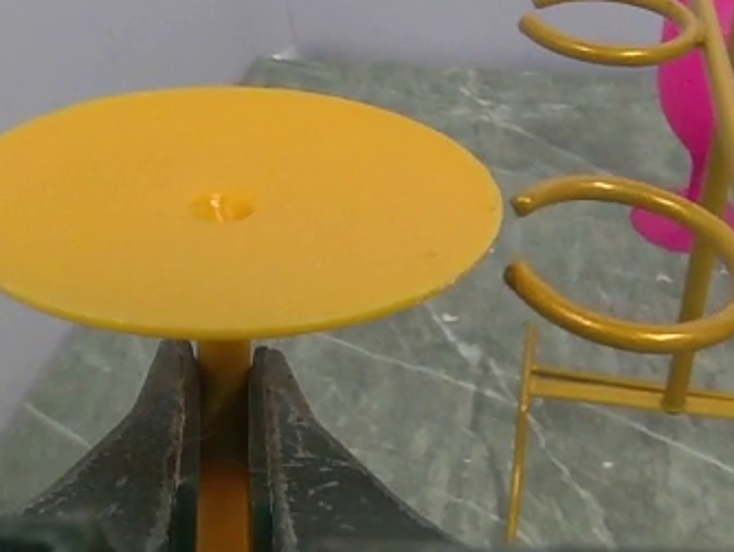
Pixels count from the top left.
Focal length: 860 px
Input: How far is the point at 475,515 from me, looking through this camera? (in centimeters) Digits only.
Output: 47.2
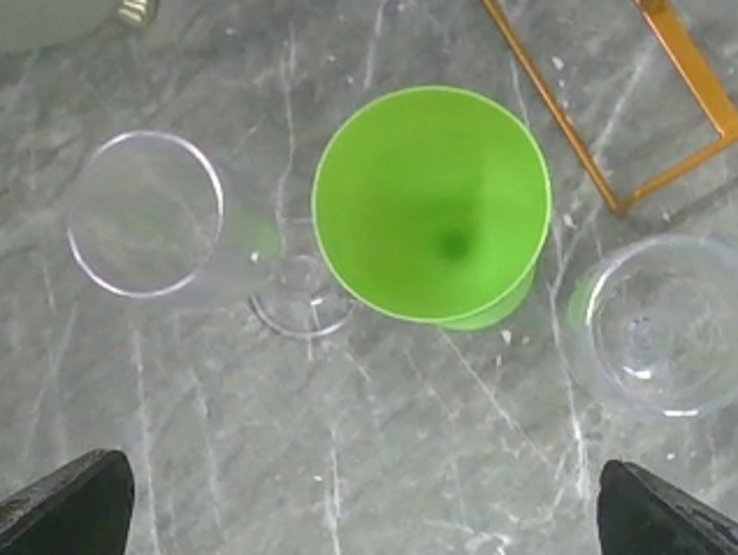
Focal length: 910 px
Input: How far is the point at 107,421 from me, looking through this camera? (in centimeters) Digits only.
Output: 50.9
